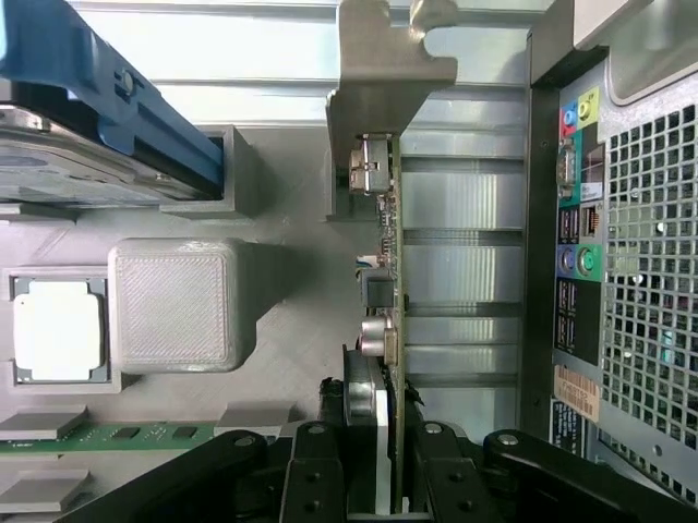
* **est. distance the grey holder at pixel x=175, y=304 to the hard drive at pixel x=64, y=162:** 6.0 centimetres.
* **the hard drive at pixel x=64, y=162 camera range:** 11.4 centimetres.
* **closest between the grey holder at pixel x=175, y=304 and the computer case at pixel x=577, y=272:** The grey holder.
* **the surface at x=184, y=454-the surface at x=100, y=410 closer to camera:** The surface at x=184, y=454.
